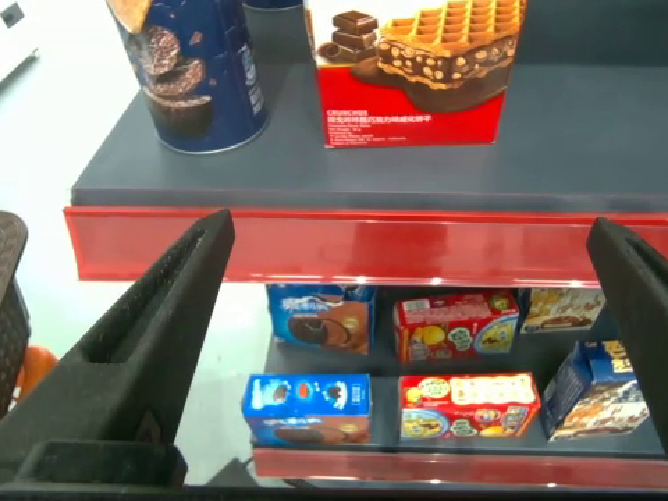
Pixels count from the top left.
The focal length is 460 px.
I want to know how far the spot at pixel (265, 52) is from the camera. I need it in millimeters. about 338 millimeters
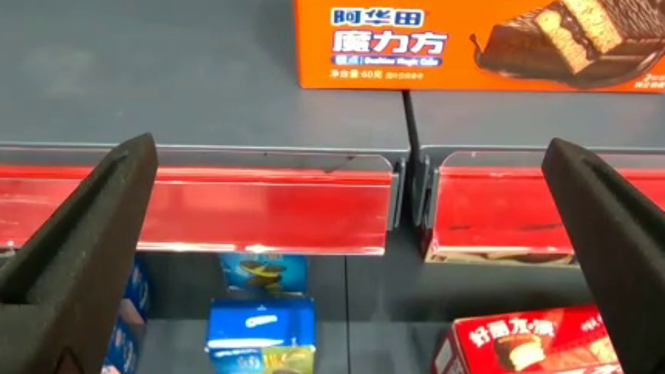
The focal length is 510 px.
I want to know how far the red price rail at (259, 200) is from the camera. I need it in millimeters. about 220 millimeters
